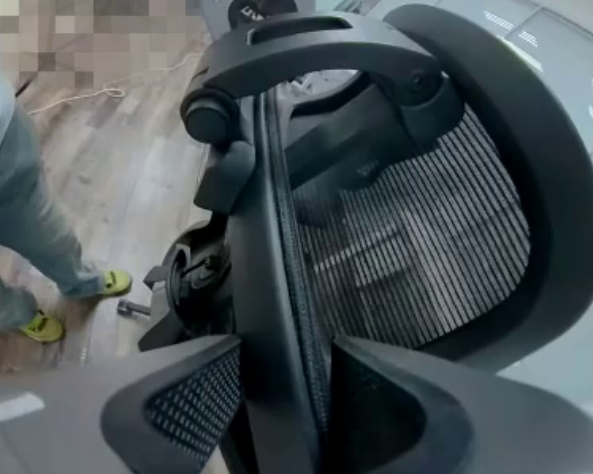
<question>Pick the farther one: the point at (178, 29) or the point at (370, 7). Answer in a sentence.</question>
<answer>Between the point at (178, 29) and the point at (370, 7), the one lying at greater depth is the point at (370, 7).</answer>
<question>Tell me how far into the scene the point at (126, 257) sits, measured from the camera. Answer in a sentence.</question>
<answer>The estimated depth of the point at (126, 257) from the camera is 90.4cm.</answer>
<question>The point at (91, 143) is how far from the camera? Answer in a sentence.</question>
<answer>The depth of the point at (91, 143) is 97.1cm.</answer>
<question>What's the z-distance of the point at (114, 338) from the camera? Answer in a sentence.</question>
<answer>Judging by eye, the point at (114, 338) is 75.8cm from the camera.</answer>
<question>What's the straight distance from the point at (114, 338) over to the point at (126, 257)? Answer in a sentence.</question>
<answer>Measured point to point, the point at (114, 338) and the point at (126, 257) are 33.9cm apart.</answer>
